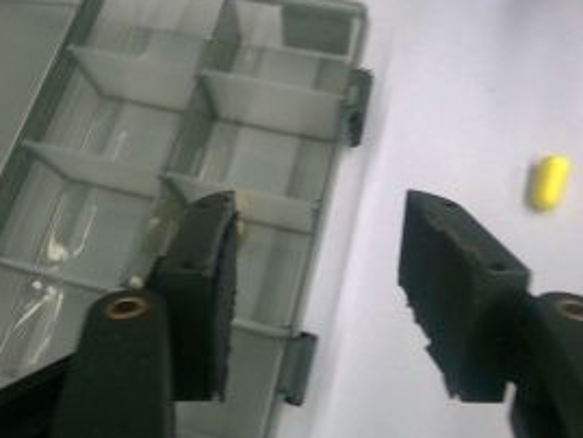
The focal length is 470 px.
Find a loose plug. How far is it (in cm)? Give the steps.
Location: (549, 181)
Edges: (539, 208), (556, 155)
Size in pixels = sqrt((556 - 539)**2 + (208 - 155)**2) = 56 px
Actual size ~ 2.6 cm
Depth = focal length * actual size / size in pixels = 470 * 2.6 / 56 = 21.8 cm
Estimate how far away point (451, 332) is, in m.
0.08
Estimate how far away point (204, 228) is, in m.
0.09
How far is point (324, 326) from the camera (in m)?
0.21
